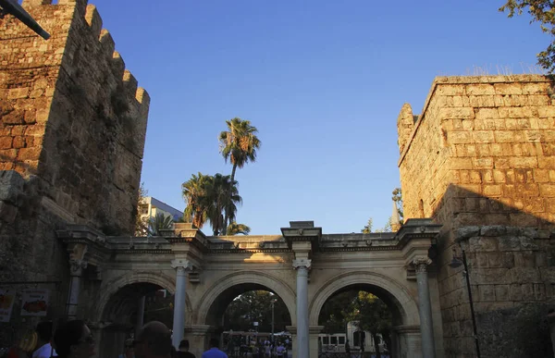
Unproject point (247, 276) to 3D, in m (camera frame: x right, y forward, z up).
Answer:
(-0.97, 14.19, -3.14)

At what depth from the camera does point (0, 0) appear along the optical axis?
1027cm

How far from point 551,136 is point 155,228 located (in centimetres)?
2909

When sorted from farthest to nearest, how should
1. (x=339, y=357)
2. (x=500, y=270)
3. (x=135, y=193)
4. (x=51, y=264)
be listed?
(x=339, y=357), (x=135, y=193), (x=51, y=264), (x=500, y=270)

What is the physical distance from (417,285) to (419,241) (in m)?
1.36

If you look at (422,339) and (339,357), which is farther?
(339,357)

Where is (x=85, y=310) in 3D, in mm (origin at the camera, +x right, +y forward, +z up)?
(-6208, 14195, -4248)

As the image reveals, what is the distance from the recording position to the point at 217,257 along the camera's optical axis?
14352 mm

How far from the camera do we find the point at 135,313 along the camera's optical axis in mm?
17828

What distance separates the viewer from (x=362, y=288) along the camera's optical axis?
48.9 ft

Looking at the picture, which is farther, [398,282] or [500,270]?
[398,282]

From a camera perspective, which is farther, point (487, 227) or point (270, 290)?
point (270, 290)

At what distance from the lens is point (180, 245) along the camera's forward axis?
42.6 feet

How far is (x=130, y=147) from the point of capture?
19.3m

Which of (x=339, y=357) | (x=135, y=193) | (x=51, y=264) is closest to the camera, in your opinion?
(x=51, y=264)

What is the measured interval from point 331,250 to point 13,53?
1227 centimetres

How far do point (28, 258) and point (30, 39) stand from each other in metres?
7.37

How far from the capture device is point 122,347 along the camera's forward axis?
1600 centimetres

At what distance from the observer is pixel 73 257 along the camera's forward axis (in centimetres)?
1335

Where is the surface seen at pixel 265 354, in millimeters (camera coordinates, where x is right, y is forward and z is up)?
(-838, 29438, -11788)

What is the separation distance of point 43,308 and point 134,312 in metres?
7.33

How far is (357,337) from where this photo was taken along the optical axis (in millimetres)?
56219

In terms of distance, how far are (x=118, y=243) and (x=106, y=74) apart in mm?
7082
